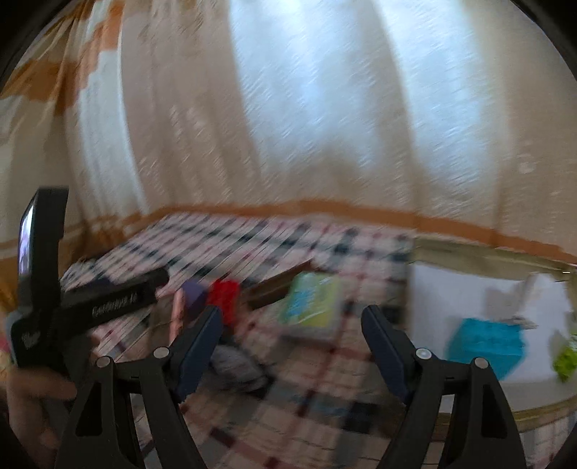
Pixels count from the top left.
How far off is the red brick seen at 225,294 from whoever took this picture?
22.4 centimeters
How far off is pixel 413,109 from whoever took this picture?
23.5 centimeters
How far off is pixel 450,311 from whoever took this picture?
17.2 centimeters
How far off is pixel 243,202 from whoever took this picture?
45.4 centimeters
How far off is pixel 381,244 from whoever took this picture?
31.3 centimeters
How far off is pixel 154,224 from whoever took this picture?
53.8 centimeters
